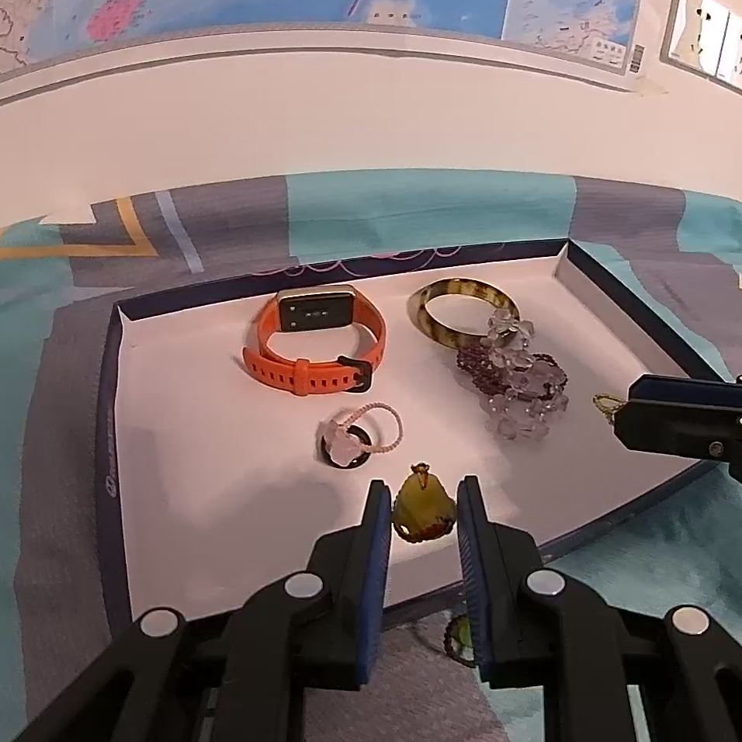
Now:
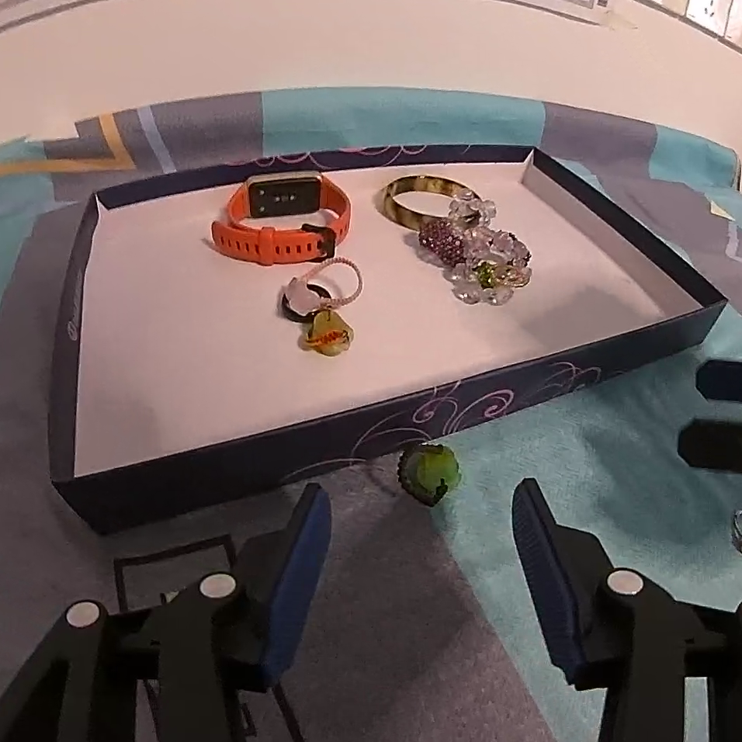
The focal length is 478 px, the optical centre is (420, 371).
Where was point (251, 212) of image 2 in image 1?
[281, 328]
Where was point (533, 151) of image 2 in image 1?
[567, 244]
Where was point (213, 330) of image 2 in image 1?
[252, 475]
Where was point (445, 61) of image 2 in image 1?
[476, 139]
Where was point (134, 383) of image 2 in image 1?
[177, 533]
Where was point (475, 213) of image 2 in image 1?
[513, 332]
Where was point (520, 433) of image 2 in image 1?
hidden
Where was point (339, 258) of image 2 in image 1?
[377, 395]
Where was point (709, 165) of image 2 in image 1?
[735, 226]
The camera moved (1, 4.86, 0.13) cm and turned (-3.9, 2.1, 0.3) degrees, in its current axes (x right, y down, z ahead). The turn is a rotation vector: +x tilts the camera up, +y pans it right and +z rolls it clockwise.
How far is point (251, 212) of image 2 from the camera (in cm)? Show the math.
In image 1: (281, 328)
Lens distortion: too large to triangulate
Depth ≈ 24.5 cm
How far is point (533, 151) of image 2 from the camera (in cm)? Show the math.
In image 1: (567, 244)
Lens distortion: too large to triangulate
Depth ≈ 32.1 cm
